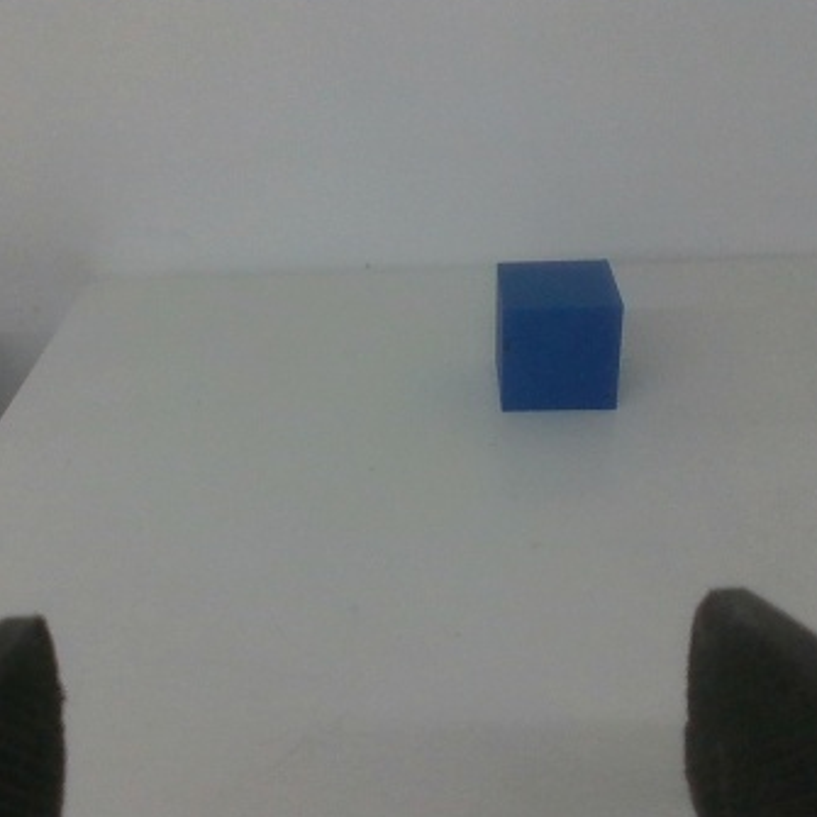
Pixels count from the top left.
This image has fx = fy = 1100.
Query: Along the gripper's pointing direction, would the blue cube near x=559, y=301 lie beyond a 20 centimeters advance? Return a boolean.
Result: true
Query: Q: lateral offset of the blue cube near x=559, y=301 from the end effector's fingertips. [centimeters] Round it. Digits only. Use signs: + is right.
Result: 8
